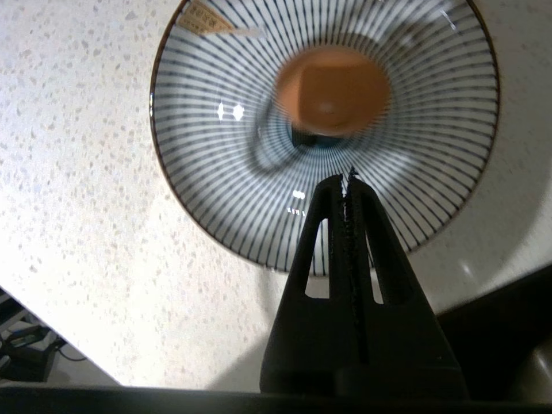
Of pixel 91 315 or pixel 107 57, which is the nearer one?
pixel 107 57

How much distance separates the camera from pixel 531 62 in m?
0.201

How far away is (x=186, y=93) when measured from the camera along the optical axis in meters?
0.185

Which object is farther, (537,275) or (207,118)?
(537,275)

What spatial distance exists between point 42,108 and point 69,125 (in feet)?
0.056

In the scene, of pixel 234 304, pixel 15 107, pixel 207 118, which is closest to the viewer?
pixel 207 118

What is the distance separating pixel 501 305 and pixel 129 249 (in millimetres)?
278

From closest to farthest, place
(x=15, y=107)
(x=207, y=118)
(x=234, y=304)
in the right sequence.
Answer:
1. (x=207, y=118)
2. (x=15, y=107)
3. (x=234, y=304)

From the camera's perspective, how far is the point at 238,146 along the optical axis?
0.201 m

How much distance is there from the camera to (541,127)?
216 millimetres

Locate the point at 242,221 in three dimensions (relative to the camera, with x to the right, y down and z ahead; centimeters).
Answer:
(-1.8, 0.8, 20.2)

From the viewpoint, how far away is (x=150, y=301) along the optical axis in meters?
0.290

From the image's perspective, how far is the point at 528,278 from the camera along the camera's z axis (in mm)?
256

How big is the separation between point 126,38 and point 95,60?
0.023 metres

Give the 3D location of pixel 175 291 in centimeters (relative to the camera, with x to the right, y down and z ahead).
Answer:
(-7.5, 6.4, 28.5)

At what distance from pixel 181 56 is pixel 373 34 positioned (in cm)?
9.8

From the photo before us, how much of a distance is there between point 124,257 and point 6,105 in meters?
0.118

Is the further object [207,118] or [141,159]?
[141,159]

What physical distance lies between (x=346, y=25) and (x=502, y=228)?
0.174 m

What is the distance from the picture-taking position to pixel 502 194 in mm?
236

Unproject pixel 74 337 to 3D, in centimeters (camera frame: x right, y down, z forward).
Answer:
(-16.1, 10.5, 30.7)

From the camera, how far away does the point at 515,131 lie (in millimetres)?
218

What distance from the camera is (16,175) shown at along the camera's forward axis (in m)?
0.253
